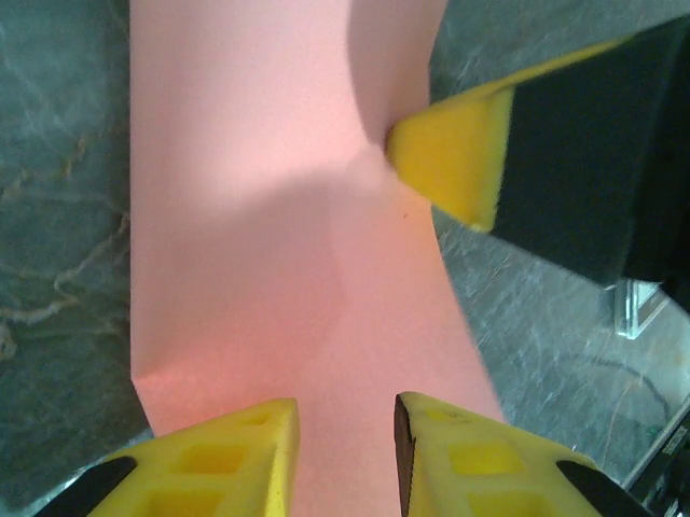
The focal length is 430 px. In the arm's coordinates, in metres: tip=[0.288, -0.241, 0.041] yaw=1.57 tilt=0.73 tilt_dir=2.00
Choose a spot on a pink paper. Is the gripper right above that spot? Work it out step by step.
Pink paper: pixel (288, 274)
Going straight down, the gripper lands at: (282, 374)
Offset right in the picture ≈ 0.003 m
Offset up in the picture ≈ 0.027 m
Picture right, in the arm's axes = (cos(yaw), sin(yaw)) = (cos(1.57), sin(1.57)) = (0.001, 1.000)
Picture up, in the arm's axes = (-sin(yaw), cos(yaw)) = (-1.000, 0.001)
Move = offset right * picture right + offset up * picture up = 0.003 * (0.001, 1.000) + 0.027 * (-1.000, 0.001) = (-0.027, 0.003) m
New position = tip + move = (0.288, -0.241) + (-0.027, 0.003) = (0.261, -0.238) m
Distance to move = sqrt((-0.027)^2 + 0.003^2) = 0.027 m
Lined up (within 0.02 m)? 0.027 >= 0.02, so no
